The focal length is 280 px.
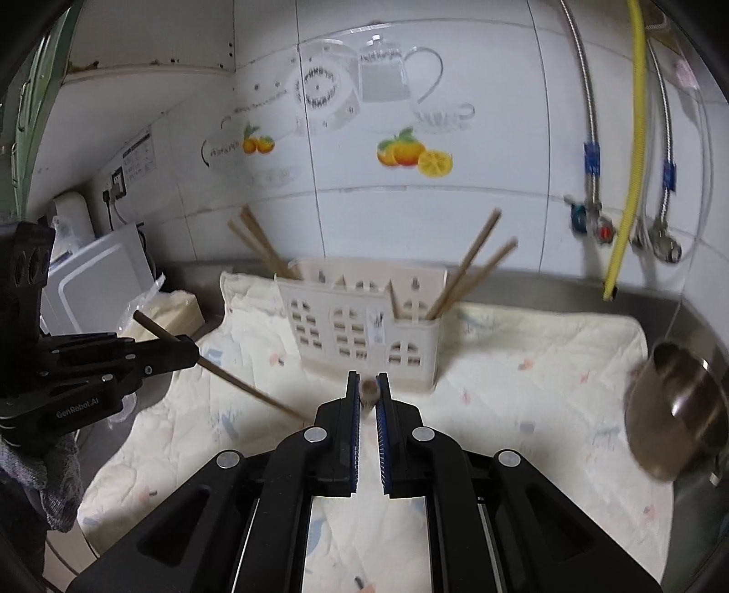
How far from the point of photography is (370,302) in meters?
0.279

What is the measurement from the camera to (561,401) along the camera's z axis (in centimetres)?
28.0

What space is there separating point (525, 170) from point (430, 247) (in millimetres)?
175

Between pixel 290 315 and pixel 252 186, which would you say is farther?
pixel 252 186

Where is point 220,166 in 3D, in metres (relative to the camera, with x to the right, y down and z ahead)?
(-0.256, -0.255, 0.404)

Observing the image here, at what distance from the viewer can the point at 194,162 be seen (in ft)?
1.352

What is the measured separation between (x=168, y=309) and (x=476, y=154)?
23.88 inches

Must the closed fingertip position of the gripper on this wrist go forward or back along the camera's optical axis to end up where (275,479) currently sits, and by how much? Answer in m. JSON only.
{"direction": "back", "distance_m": 0.073}

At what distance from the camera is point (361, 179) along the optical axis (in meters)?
0.358

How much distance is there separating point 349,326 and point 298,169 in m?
0.252

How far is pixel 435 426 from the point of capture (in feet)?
0.944

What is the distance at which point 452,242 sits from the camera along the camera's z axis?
369 mm

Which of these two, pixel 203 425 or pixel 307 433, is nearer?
pixel 307 433

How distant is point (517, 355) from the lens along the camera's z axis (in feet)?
1.161

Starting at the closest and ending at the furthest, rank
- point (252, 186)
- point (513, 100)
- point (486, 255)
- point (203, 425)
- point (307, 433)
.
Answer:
point (307, 433)
point (513, 100)
point (203, 425)
point (486, 255)
point (252, 186)

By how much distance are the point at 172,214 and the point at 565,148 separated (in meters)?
0.733

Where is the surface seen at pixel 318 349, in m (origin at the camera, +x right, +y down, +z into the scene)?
(-0.059, 0.050, 0.354)

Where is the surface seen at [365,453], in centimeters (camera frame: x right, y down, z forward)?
(0.1, 15.0, 26.8)

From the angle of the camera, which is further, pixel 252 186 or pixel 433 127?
pixel 252 186

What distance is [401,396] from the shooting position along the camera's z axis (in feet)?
1.091

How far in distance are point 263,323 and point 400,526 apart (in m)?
0.387

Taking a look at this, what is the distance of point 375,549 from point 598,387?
13.75 inches

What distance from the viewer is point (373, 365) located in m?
0.329

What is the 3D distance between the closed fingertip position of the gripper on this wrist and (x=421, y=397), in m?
0.220

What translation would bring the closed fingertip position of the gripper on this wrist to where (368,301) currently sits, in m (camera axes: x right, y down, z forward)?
(0.003, -0.045, 0.151)

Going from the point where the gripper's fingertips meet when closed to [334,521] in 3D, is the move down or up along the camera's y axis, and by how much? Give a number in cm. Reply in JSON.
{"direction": "down", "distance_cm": 15.7}

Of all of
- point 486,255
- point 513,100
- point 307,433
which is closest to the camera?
point 307,433
